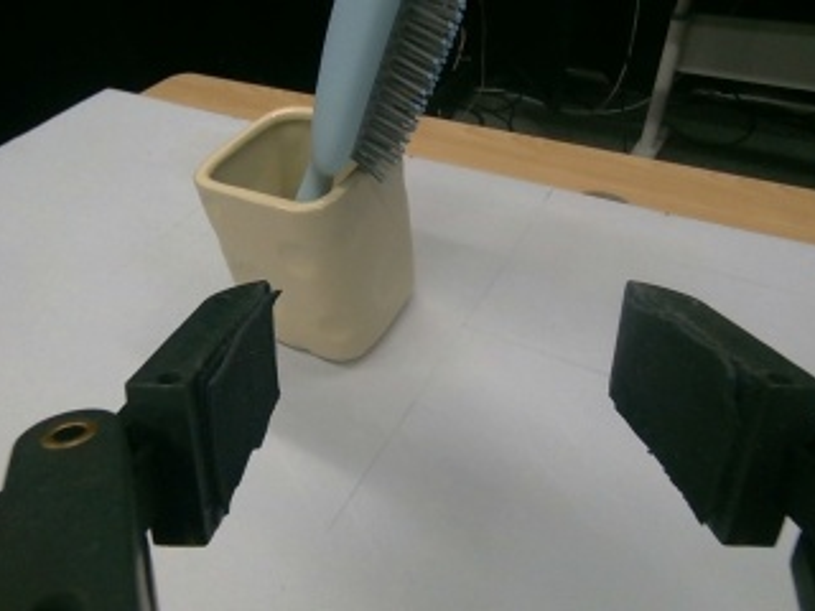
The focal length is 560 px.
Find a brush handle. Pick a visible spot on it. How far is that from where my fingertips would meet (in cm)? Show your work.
Where the fingertips would meet: at (445, 337), depth: about 11.2 cm
Brush handle: at (347, 80), depth: about 20.7 cm
Forward = object depth - fingertip depth = 20.7 - 11.2 = 9.5 cm
Right of the fingertips: about -2.9 cm
Down from the fingertips: about -9.1 cm
Straight-line distance = sqrt(forward^2 + right^2 + down^2) = sqrt(9.5^2 + (-2.9)^2 + (-9.1)^2) = 13.5 cm
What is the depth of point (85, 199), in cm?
45.7
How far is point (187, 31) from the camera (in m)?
1.41
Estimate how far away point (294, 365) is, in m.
0.31
